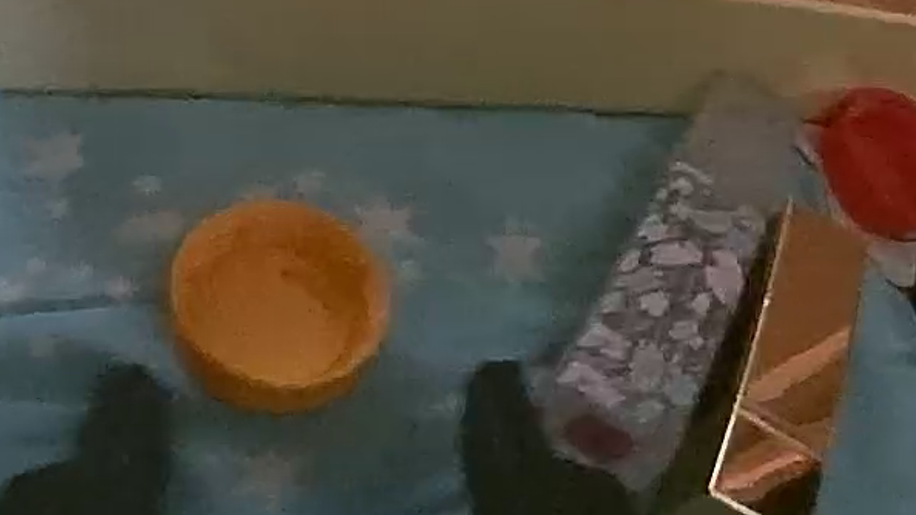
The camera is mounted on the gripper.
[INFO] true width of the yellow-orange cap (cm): 3.1
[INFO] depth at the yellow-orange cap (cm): 13.2
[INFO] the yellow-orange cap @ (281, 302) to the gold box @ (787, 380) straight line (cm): 7.6
